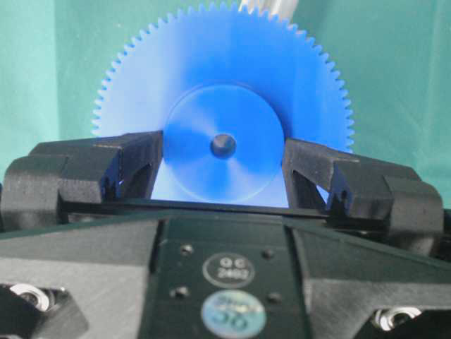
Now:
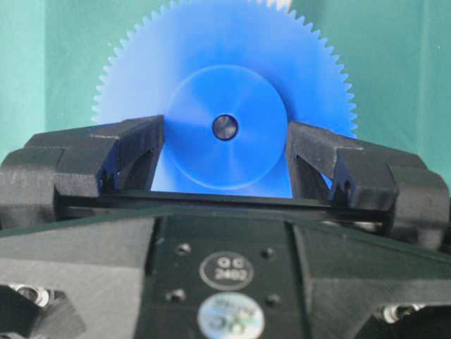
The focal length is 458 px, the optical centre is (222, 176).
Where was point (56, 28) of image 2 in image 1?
[65, 28]
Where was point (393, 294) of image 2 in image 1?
moved
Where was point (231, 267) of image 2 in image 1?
moved
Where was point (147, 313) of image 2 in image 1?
on the gripper
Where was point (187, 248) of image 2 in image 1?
moved
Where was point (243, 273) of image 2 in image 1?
moved
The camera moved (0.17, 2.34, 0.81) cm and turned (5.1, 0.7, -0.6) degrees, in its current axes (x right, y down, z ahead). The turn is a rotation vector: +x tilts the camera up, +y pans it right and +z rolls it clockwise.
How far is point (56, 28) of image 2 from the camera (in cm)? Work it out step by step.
Same point in image 1: (65, 28)
Lens distortion: small
Corrected for the turn = (65, 28) rotated by (-5.1, -0.7, 0.6) degrees = (64, 70)
Shift in y = 70 - 28 = 42 px
Pixels from centre = 70 - 176 = -106 px
Depth = (focal length · move down - pixels from centre · move ahead) / shift = (458 · 2.34 - (-106) · 0.81) / 42 = (1071.72 - (-85.86)) / 42 = 1157.58 / 42 = 27.6 cm
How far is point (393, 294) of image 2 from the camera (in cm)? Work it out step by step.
Same point in image 1: it moved, so can't triangulate
Estimated depth ≈ 8.5 cm
